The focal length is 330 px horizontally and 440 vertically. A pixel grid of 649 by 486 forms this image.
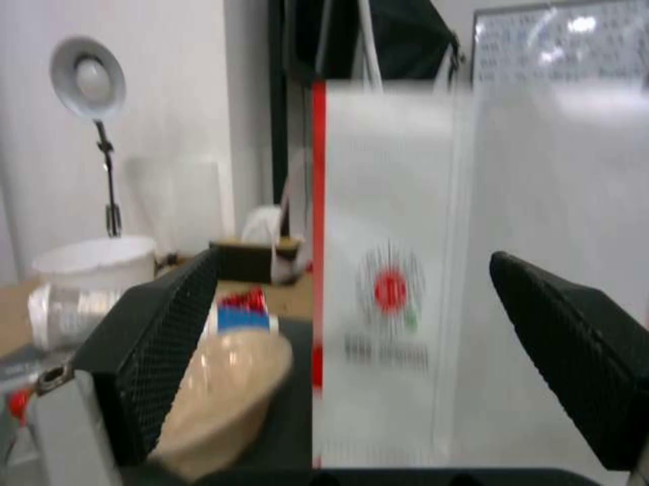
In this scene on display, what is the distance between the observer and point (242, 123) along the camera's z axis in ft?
3.003

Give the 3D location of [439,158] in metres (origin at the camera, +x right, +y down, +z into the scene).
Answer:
(0.063, -0.036, 0.185)

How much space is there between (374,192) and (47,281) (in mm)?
674

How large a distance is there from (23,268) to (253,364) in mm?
1255

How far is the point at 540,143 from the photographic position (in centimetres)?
16.4

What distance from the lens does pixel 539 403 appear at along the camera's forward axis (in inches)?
7.22

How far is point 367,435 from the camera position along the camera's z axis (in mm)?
220

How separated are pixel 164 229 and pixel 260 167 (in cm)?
32.0

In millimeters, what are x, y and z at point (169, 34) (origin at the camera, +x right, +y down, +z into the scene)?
(-422, -420, 864)

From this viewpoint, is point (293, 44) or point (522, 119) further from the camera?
point (293, 44)

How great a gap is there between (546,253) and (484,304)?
0.038m

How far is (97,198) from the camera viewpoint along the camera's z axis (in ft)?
3.383

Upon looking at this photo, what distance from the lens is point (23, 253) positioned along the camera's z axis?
3.827ft

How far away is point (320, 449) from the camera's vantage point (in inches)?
9.05

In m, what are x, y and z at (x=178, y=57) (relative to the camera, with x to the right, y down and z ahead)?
(-0.400, -0.375, 0.869)

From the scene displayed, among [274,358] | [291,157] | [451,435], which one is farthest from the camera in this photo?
[291,157]

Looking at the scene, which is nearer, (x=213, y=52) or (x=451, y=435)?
(x=451, y=435)

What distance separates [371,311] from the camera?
20.8 centimetres

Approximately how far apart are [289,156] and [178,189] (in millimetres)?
339

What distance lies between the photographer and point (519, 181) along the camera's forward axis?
0.171 meters

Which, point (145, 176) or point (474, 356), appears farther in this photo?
point (145, 176)

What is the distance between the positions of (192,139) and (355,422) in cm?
84.0

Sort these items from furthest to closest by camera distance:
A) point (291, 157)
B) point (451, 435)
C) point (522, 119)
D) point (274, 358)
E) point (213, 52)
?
point (291, 157), point (213, 52), point (274, 358), point (451, 435), point (522, 119)
